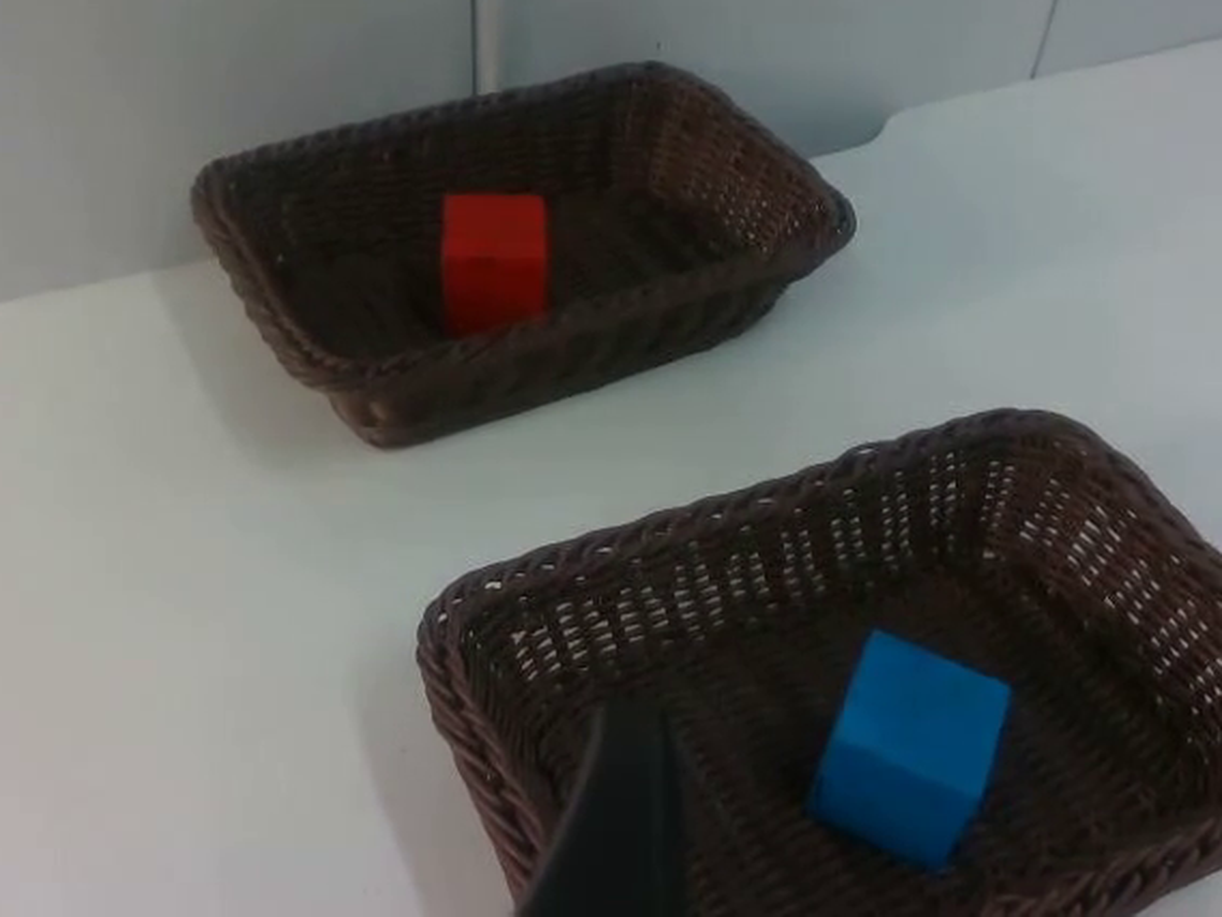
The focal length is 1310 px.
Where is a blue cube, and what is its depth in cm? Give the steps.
Location: (905, 772)
Edge pixels: (874, 844), (948, 660)
Apparent size = sqrt((948 - 874)^2 + (844 - 660)^2) = 198 px
Actual size: about 6.7 cm
Depth = focal length * actual size / apparent size = 1310 * 6.7 / 198 = 44.3 cm
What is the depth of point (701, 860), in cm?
45.3
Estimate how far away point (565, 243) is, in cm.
70.6
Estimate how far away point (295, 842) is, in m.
0.467
